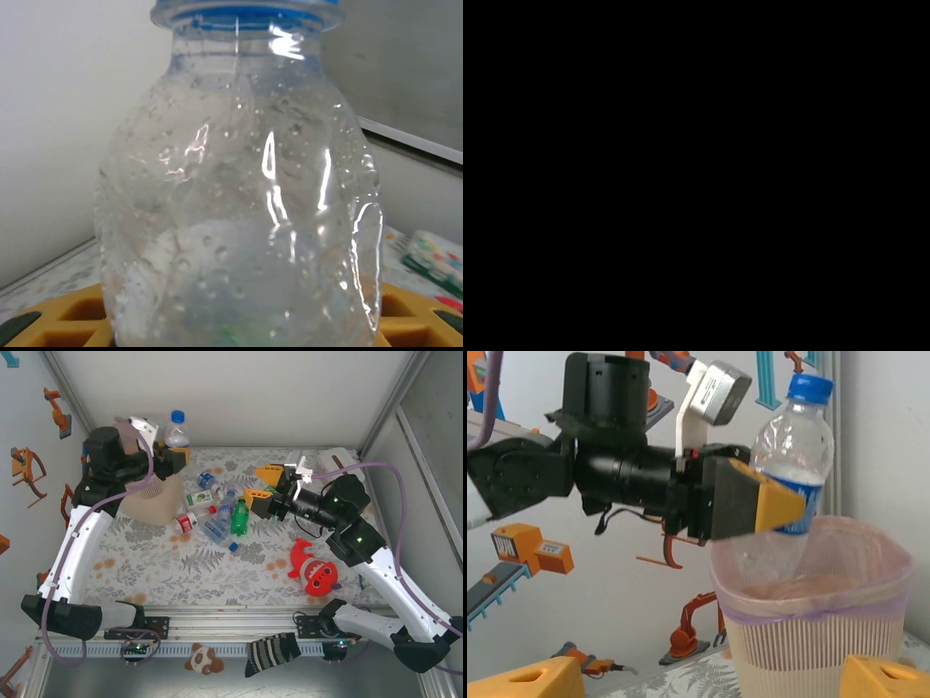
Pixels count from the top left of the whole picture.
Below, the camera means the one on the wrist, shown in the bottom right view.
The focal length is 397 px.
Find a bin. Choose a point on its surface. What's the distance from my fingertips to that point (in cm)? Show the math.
Where the fingertips would meet: pixel (711, 675), depth ≈ 9.4 cm
Bin: pixel (818, 642), depth ≈ 45.3 cm
Forward = object depth − fingertip depth = 45.3 − 9.4 = 35.9 cm
Right of the fingertips ≈ 12.5 cm
Down from the fingertips ≈ 9.3 cm
Distance = √(forward² + right² + down²) = √(35.9² + 12.5² + 9.3²) = 39.1 cm
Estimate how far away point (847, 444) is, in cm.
89.2
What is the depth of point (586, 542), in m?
0.74
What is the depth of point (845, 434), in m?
0.88
